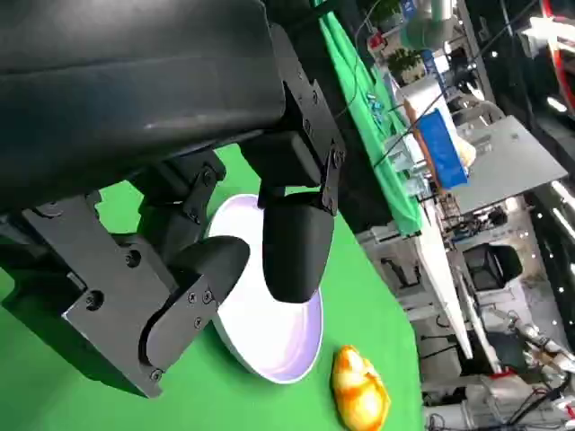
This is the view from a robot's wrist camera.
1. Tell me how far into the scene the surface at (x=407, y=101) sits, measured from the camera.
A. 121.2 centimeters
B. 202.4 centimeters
A
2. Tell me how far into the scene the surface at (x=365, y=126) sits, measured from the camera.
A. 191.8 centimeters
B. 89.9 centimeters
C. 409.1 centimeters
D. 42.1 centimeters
B
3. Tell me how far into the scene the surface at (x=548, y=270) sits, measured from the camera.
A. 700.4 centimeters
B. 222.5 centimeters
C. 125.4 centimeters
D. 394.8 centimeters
D
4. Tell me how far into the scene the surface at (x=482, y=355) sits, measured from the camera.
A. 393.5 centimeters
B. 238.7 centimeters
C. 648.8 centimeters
B
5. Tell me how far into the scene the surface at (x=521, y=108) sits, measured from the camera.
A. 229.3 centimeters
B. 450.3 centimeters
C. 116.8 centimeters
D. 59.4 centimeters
B
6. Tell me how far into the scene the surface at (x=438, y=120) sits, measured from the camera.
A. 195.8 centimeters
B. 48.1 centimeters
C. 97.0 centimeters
C
